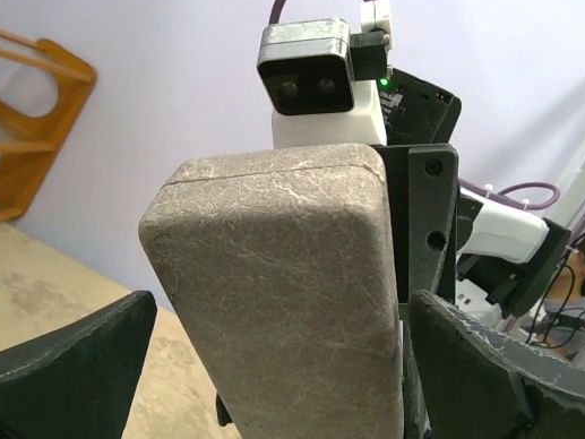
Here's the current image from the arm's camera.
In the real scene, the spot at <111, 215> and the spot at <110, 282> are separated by 0.119 meters, point to point.
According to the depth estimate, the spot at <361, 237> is 0.101 meters from the camera.
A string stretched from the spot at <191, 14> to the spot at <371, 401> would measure 0.727 meters.
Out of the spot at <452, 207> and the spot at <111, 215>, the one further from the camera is the spot at <111, 215>.
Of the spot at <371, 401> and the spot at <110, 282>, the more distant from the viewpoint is the spot at <110, 282>.
